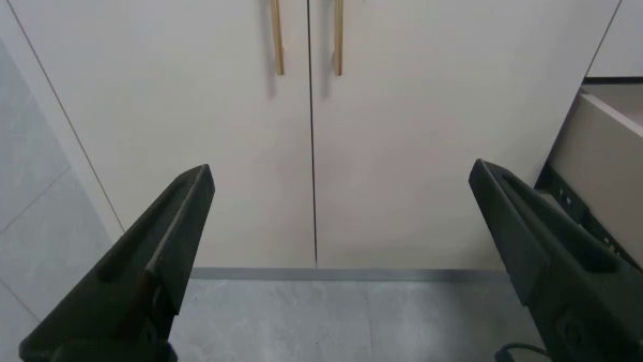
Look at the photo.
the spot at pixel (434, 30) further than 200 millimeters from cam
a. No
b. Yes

b

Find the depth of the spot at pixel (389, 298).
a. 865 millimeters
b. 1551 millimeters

a

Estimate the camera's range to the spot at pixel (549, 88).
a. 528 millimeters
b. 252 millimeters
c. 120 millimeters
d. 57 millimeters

a

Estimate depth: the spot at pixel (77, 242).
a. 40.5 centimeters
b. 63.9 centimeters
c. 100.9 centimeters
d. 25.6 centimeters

b

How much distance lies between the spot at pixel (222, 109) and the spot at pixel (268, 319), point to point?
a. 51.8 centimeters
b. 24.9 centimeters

a

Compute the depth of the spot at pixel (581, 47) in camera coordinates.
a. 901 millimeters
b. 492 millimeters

b

